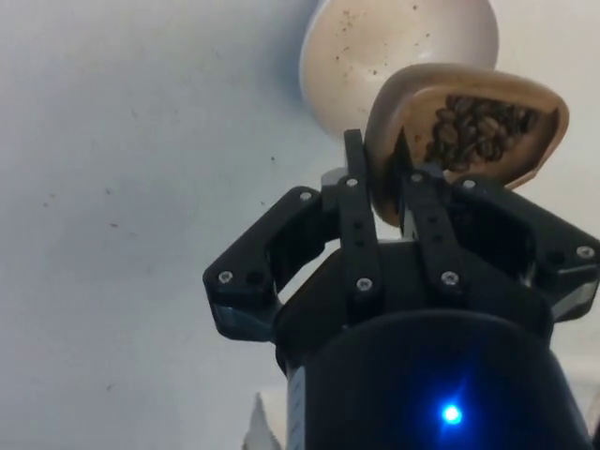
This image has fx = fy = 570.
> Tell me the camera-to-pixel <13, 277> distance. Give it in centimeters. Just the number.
48.4
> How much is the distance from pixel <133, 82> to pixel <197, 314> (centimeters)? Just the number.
23.5
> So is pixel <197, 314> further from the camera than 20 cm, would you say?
yes
